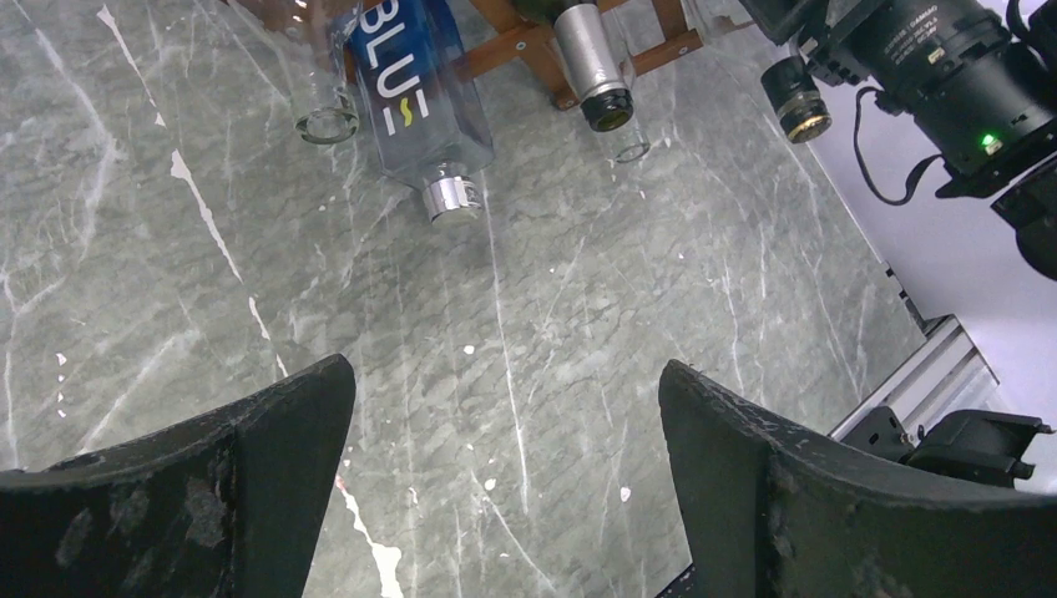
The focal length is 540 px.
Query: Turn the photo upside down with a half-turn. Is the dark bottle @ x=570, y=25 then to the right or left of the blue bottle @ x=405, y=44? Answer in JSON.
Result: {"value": "left"}
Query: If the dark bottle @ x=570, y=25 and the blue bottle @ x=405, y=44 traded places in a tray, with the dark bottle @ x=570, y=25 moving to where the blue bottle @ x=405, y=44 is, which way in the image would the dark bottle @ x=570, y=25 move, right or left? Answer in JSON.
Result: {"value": "left"}
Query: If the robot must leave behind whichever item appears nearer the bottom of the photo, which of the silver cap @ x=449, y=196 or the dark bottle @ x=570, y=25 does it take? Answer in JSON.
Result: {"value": "the dark bottle"}
